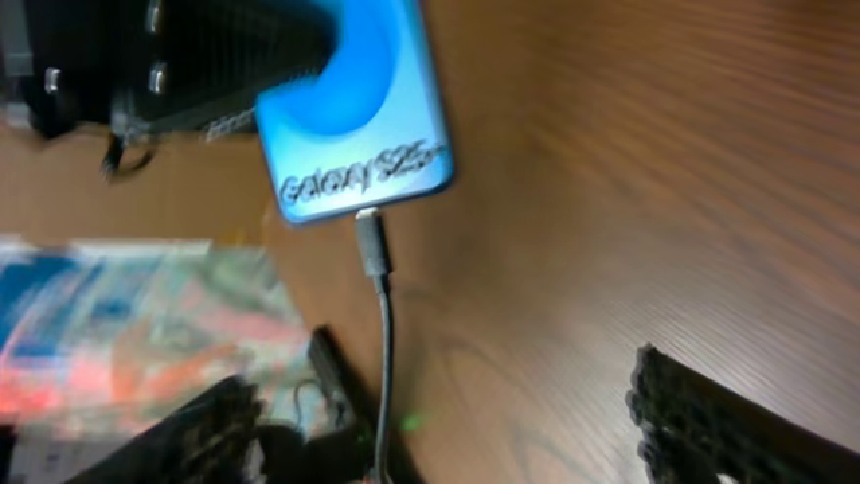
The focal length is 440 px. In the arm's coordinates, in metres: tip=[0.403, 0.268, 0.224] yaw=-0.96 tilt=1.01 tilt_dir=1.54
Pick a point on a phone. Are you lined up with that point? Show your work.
Phone: pixel (351, 123)
Where the gripper would land if lowered straight down: (757, 333)
Gap right in the picture ≈ -0.057 m
Gap up in the picture ≈ 0.081 m
Picture right, in the arm's axes = (cos(yaw), sin(yaw)) = (cos(-0.96), sin(-0.96)) = (0.574, -0.819)
Picture up, in the arm's axes = (-sin(yaw), cos(yaw)) = (0.819, 0.574)
Move = gap right × picture right + gap up × picture up = -0.057 × (0.574, -0.819) + 0.081 × (0.819, 0.574) = (0.034, 0.093) m
New position = tip + move = (0.403, 0.268) + (0.034, 0.093) = (0.437, 0.361) m
Length of the move = √(0.034² + 0.093²) = 0.099 m
Lined up (within 0.02 m)? 0.099 ≥ 0.02, so no
